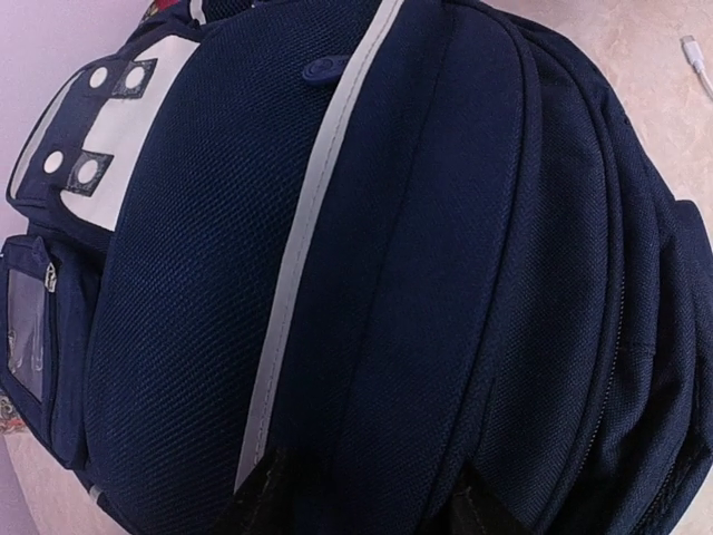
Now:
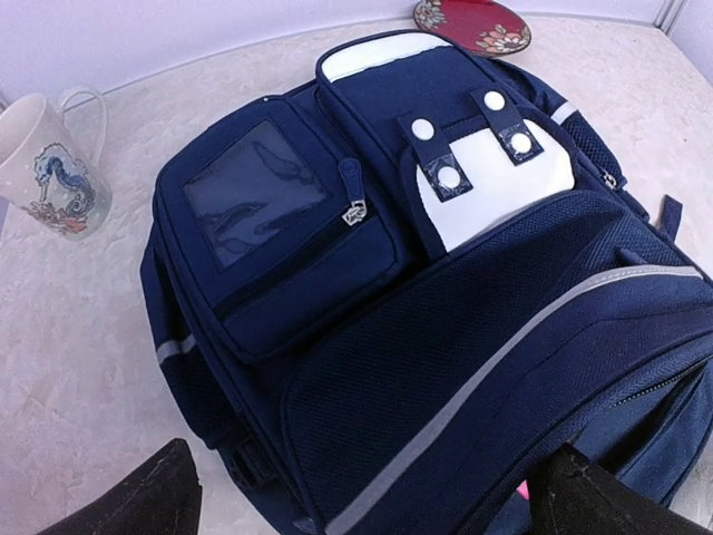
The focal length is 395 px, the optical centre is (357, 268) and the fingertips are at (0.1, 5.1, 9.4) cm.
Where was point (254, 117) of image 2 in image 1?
[4, 272]
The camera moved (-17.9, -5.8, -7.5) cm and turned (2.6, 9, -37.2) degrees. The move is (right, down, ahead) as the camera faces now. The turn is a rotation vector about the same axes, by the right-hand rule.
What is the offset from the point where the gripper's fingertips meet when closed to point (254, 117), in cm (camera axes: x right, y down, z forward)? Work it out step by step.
Same point in image 1: (4, 272)
Lens distortion: too large to triangulate
Estimated depth ≈ 26.0 cm
Right of the camera ≈ -7.3 cm
Down from the camera ≈ -10.7 cm
Offset = (right, down, depth) - fingertips = (-7.3, -10.7, 26.0) - (0.1, 5.1, 9.4) = (-7.4, -15.8, 16.6) cm
Between the fingers? no
